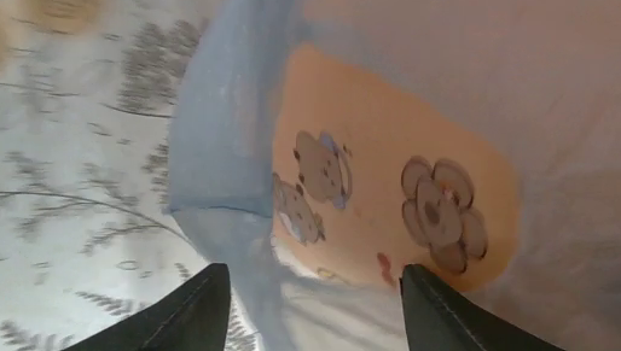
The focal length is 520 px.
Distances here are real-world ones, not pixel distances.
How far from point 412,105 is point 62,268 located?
0.16 metres

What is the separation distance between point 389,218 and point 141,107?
0.400ft

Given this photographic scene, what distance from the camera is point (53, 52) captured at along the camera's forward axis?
20.0 cm

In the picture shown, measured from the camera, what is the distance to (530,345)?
8.3 cm

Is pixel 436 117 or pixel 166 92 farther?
pixel 166 92

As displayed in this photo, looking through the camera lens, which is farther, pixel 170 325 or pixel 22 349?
pixel 22 349

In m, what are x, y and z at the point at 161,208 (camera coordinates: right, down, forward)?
(-0.065, 0.015, 0.230)

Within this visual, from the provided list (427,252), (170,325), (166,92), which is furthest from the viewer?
(166,92)

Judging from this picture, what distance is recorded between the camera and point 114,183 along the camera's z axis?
0.22m

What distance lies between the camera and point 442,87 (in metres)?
0.13

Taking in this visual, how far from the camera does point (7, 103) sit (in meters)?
0.19

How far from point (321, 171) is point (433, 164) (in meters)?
0.05

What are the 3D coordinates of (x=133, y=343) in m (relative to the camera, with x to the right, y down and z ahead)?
(-0.029, 0.028, 0.086)

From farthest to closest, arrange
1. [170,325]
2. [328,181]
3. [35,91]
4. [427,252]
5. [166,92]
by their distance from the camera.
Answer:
[166,92], [35,91], [328,181], [427,252], [170,325]

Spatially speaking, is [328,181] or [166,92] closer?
[328,181]

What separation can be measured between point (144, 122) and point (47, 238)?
0.197 ft

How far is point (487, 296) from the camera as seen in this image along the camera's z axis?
0.434 ft

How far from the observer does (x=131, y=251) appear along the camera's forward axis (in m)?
0.23

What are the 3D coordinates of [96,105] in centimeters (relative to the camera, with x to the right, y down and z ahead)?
(-8.5, -2.8, 21.0)

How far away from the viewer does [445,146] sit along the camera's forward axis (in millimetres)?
134

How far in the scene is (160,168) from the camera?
228 mm

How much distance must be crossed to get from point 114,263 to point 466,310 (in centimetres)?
16.6

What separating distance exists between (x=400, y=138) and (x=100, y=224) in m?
0.14
